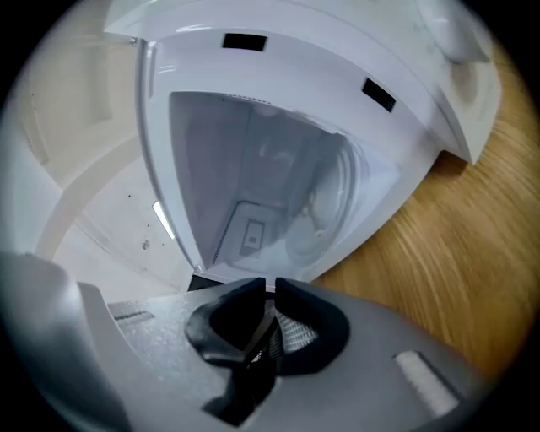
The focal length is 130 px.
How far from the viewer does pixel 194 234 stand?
0.500ft

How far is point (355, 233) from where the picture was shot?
0.407ft

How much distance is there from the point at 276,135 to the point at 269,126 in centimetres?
2.5

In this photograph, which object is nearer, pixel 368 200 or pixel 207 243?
pixel 368 200

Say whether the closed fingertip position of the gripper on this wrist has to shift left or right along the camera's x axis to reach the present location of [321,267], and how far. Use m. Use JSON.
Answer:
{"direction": "right", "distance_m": 0.085}

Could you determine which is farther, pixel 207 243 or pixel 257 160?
pixel 257 160

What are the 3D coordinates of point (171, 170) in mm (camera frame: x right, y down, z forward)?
(-83, -38, 88)

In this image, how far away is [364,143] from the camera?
0.208 ft

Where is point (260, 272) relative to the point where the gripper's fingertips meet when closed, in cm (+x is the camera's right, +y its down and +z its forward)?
(-1.5, 7.4, 16.2)

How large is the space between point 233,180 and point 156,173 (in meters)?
0.244

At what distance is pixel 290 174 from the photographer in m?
0.342

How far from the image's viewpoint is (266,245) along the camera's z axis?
13.24 inches

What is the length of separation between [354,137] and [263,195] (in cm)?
34.6

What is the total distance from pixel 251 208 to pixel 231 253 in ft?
0.540

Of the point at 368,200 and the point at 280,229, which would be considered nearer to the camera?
the point at 368,200

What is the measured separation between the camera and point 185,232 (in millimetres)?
145

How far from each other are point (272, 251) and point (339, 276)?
0.187 metres

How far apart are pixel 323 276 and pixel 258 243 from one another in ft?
0.625

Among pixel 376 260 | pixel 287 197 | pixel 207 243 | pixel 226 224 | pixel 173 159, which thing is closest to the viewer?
pixel 173 159

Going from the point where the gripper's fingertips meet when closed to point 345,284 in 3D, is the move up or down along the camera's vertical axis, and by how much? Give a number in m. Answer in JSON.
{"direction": "down", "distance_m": 0.039}

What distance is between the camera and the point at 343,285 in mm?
147

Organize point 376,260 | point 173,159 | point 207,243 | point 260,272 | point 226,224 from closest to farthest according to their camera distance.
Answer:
point 173,159 → point 376,260 → point 207,243 → point 260,272 → point 226,224

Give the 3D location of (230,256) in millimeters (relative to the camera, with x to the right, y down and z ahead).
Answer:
(-91, 95, 280)

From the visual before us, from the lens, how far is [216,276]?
0.783 ft

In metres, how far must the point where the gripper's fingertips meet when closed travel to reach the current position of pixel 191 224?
0.102

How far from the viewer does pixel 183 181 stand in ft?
0.336

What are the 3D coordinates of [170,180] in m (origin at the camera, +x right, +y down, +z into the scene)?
(-0.089, -0.032, 0.094)
